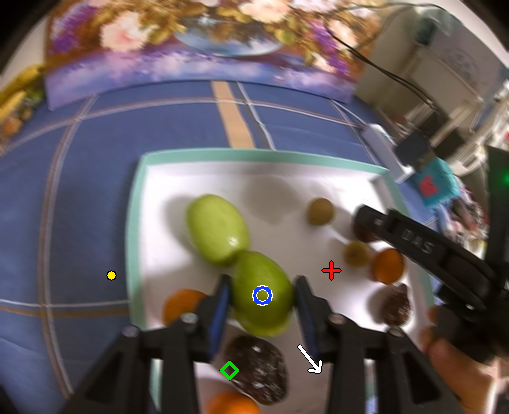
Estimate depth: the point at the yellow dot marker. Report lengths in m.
0.115 m

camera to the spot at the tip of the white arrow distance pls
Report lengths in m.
0.117 m

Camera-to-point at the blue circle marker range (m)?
0.091 m

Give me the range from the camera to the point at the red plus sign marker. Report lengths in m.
0.165 m

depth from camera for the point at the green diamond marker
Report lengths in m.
0.088 m

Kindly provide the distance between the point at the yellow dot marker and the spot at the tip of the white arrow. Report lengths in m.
0.181 m

